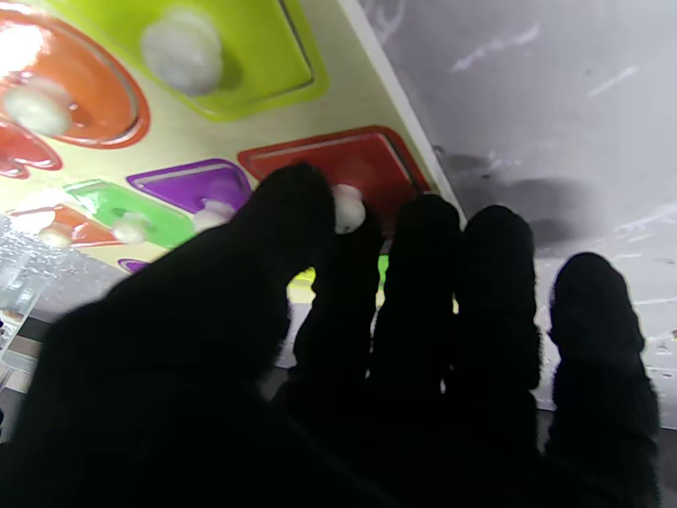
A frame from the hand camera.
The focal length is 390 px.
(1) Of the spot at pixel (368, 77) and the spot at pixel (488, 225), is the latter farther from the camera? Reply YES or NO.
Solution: YES
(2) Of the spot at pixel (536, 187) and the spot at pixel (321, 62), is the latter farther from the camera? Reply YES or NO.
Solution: NO
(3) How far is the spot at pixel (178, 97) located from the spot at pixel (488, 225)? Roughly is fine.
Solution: 8 cm
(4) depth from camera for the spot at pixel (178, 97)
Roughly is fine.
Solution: 9 cm
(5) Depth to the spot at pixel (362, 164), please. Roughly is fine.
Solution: 10 cm
